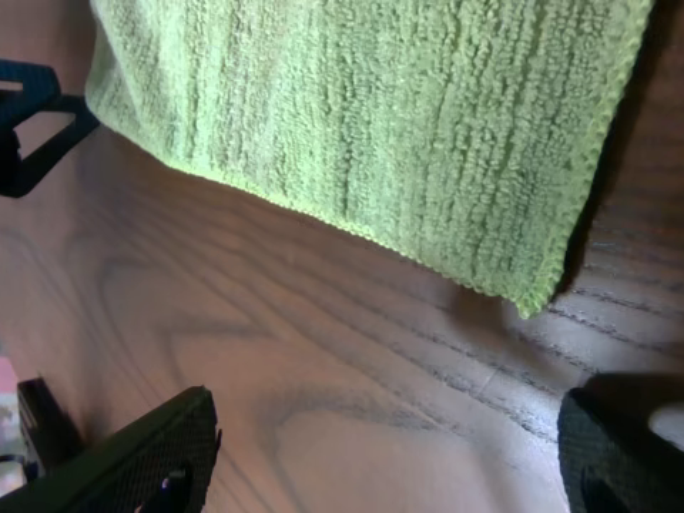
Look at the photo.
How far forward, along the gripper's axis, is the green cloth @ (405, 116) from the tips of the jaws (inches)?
Around 1.8 in forward.
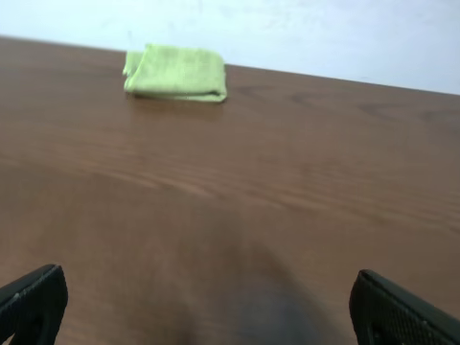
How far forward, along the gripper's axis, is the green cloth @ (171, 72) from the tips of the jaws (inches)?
Around 16.6 in forward.
